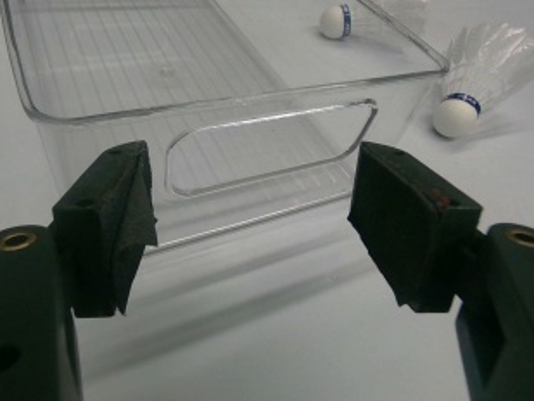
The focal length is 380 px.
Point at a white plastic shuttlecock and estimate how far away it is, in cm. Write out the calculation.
Pixel: (493, 54)
Endpoints: (436, 107), (524, 30)
Size in the image = √((524 - 436)² + (107 - 30)²) = 117 px
Real size ≈ 7.6 cm
Depth = focal length × real size / size in the image = 380 × 7.6 / 117 = 24.7 cm
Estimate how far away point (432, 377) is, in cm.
14.7
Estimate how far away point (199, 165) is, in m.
0.199
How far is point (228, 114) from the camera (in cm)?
11.5
